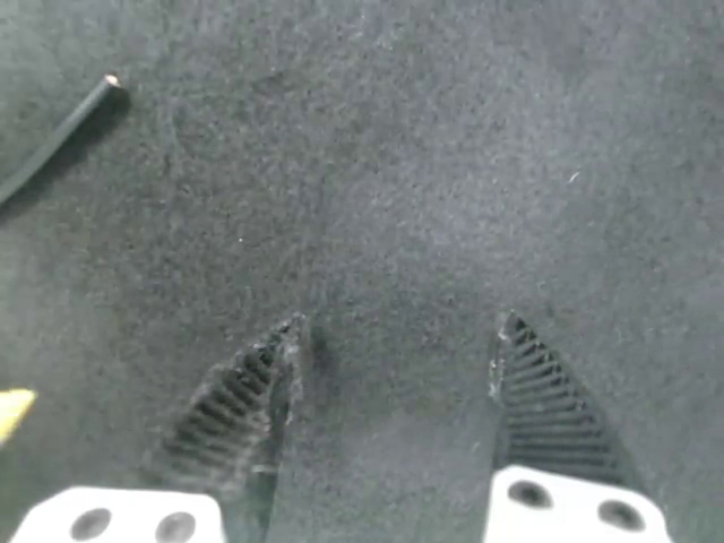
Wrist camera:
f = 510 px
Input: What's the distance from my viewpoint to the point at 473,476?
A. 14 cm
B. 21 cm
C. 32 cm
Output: A. 14 cm
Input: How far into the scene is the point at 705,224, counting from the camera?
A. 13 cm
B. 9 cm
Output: A. 13 cm
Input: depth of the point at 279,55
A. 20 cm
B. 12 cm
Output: B. 12 cm
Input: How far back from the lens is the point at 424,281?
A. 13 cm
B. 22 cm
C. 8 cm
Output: A. 13 cm
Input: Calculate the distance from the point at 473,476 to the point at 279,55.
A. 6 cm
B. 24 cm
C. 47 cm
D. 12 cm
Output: D. 12 cm
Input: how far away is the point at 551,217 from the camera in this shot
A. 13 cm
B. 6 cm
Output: A. 13 cm
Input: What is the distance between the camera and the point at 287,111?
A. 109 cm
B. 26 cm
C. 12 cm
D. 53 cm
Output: C. 12 cm
